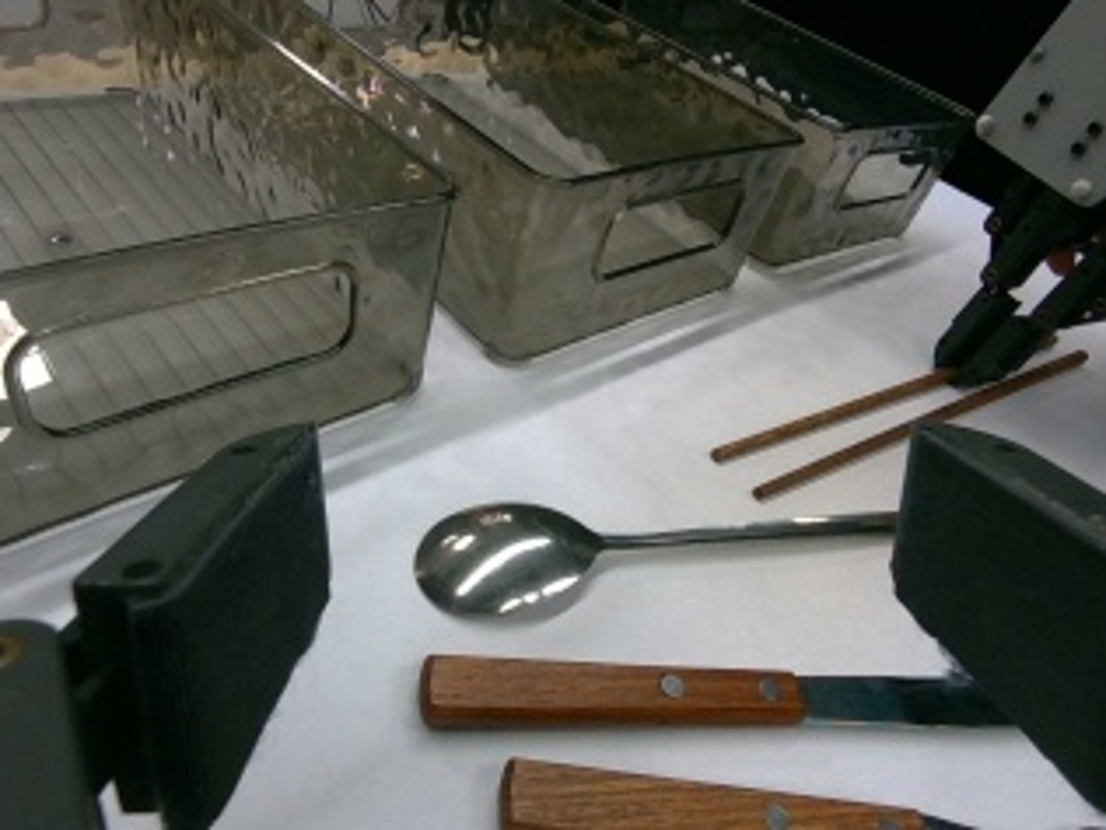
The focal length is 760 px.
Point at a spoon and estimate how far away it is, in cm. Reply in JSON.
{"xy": [505, 558], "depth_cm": 21.7}
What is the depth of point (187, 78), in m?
0.331
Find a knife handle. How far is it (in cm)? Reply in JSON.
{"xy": [477, 691], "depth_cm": 17.7}
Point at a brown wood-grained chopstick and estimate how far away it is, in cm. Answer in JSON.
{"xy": [1069, 362], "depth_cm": 39.0}
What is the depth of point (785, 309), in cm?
36.7
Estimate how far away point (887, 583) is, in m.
0.245
